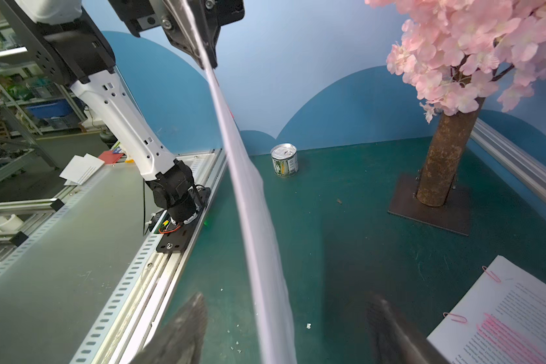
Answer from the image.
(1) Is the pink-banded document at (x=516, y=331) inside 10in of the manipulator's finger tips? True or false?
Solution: False
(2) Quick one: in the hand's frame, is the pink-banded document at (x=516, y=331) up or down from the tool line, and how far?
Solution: Down 9.0in
